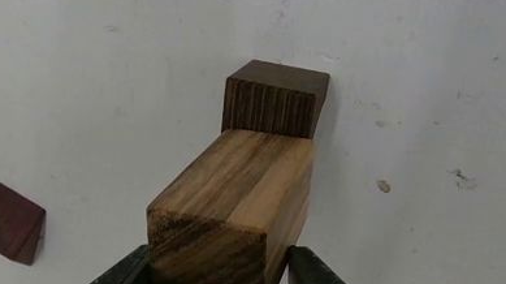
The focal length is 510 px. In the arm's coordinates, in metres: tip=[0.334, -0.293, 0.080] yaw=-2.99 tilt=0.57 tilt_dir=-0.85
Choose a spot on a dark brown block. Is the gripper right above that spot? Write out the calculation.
Dark brown block: at (271, 98)
Spot straight below the gripper: (221, 255)
Gap right in the picture ≈ 0.005 m
Gap up in the picture ≈ 0.039 m
Picture right, in the arm's axes = (cos(yaw), sin(yaw)) = (cos(-2.99), sin(-2.99)) = (-0.989, -0.151)
Picture up, in the arm's axes = (-sin(yaw), cos(yaw)) = (0.151, -0.989)
Move = gap right × picture right + gap up × picture up = 0.005 × (-0.989, -0.151) + 0.039 × (0.151, -0.989) = (0.001, -0.039) m
Target = tip + move = (0.334, -0.293) + (0.001, -0.039) = (0.335, -0.332) m
Distance to move = √(0.001² + (-0.039)²) = 0.039 m
Lined up (within 0.02 m)? 0.039 ≥ 0.02, so no
